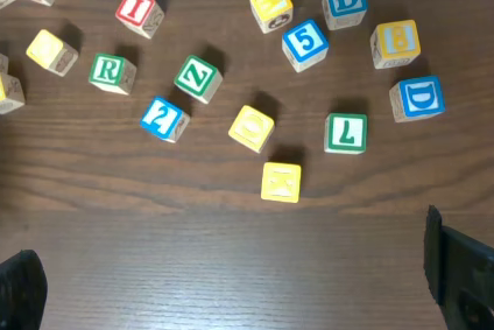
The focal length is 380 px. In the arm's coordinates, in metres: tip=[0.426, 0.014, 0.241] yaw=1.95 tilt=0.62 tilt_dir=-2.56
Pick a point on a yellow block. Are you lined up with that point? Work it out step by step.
Yellow block: at (281, 174)
Going straight down, the gripper lands at: (263, 219)
Offset right in the image ≈ 0.015 m
Offset up in the image ≈ 0.038 m
Image right, in the arm's axes = (cos(yaw), sin(yaw)) = (cos(1.95), sin(1.95)) = (-0.370, 0.929)
Image up, in the arm's axes = (-sin(yaw), cos(yaw)) = (-0.929, -0.370)
Move = offset right × image right + offset up × image up = 0.015 × (-0.370, 0.929) + 0.038 × (-0.929, -0.370) = (-0.041, 0.000) m
New position = tip + move = (0.426, 0.014) + (-0.041, 0.000) = (0.385, 0.014) m
Distance to move = √((-0.041)² + 0.000²) = 0.041 m
Lined up (within 0.02 m)? 0.041 ≥ 0.02, so no
